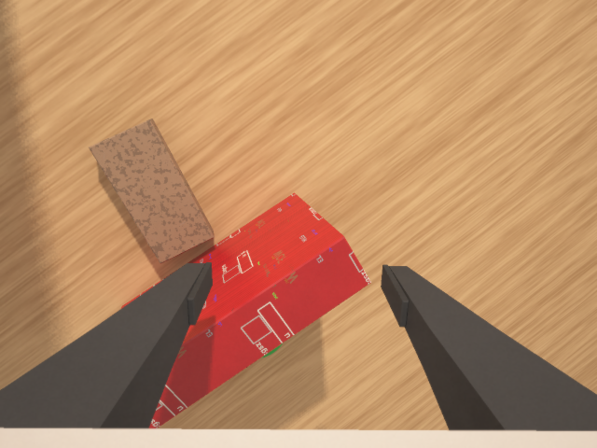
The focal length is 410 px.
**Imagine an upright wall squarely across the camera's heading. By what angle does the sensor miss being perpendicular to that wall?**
22°.

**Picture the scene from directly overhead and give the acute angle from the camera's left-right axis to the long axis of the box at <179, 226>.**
67°.

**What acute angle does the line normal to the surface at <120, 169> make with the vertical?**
0°.

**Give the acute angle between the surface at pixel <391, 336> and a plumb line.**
90°.

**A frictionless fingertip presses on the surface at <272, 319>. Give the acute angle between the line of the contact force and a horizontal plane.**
90°.

